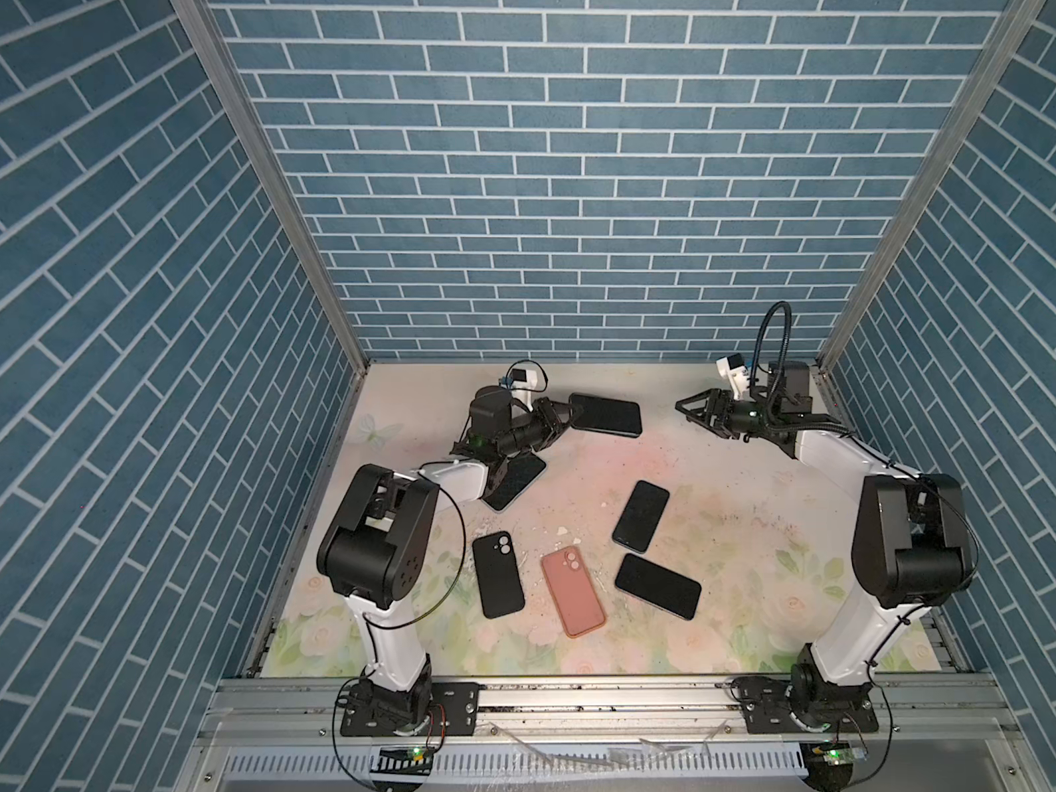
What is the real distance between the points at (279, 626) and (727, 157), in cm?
113.8
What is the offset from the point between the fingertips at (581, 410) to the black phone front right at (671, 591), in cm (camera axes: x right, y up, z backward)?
16.5, -33.2, 1.6
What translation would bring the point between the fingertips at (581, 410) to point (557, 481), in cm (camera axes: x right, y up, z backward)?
-4.9, -15.1, -11.6
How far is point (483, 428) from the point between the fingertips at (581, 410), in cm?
22.1
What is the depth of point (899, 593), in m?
0.50
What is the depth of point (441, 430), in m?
1.10
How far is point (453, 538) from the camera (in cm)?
93.7
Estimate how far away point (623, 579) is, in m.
0.87
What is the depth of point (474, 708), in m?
0.75
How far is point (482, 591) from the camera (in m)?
0.87
